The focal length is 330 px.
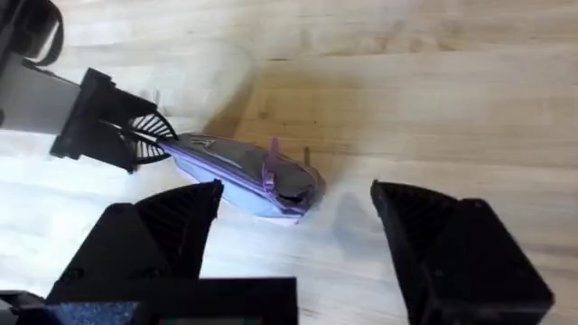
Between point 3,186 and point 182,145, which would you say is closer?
point 182,145

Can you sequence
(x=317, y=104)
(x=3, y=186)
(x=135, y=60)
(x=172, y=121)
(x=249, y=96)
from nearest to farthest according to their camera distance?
(x=317, y=104), (x=249, y=96), (x=172, y=121), (x=135, y=60), (x=3, y=186)

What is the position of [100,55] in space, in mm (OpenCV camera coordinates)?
(-362, -194, 623)

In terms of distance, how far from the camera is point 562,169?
1.136 feet

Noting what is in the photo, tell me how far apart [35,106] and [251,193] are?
220mm

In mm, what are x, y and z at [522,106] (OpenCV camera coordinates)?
(255, -58, 367)

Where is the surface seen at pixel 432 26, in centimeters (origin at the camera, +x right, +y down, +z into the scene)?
(17.5, -16.5, 41.4)

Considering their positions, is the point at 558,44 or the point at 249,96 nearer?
the point at 558,44

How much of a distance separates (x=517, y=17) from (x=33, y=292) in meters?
0.858

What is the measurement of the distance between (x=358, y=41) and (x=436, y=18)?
9.8cm

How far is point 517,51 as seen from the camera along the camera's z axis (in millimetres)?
376

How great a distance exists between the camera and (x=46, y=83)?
315 mm

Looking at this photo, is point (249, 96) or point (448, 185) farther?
point (249, 96)

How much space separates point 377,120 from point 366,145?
35 millimetres

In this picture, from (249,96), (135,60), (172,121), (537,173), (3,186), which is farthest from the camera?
(3,186)

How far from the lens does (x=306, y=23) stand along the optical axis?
478mm

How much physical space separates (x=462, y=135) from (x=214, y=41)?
0.391 m

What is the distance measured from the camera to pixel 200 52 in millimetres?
539

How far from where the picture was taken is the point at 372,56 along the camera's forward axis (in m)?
0.436

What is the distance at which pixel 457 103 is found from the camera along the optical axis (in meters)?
0.391

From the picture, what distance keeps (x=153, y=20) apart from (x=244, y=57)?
21.1 centimetres

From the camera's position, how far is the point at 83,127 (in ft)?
1.165

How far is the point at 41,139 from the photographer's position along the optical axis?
0.645 m
